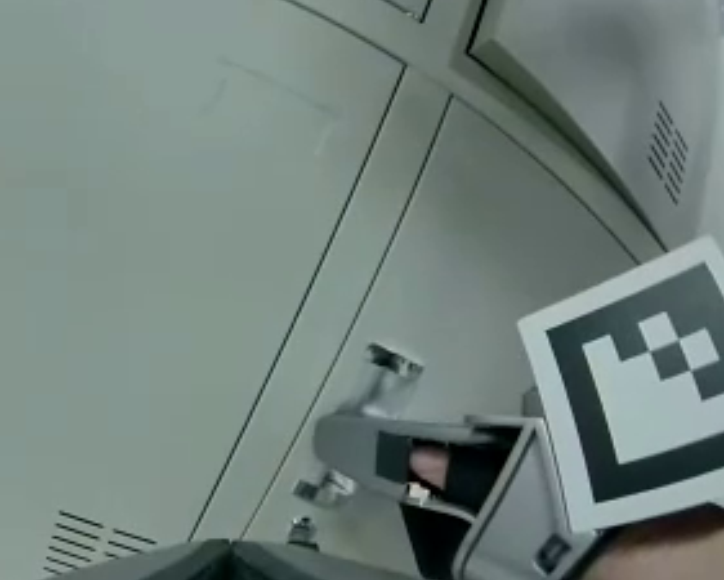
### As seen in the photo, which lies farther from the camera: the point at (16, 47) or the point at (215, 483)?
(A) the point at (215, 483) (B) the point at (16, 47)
A

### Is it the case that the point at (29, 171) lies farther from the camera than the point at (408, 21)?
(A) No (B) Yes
A

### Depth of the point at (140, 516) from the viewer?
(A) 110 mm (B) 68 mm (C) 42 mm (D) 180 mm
D

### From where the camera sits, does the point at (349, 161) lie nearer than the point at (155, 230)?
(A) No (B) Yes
A

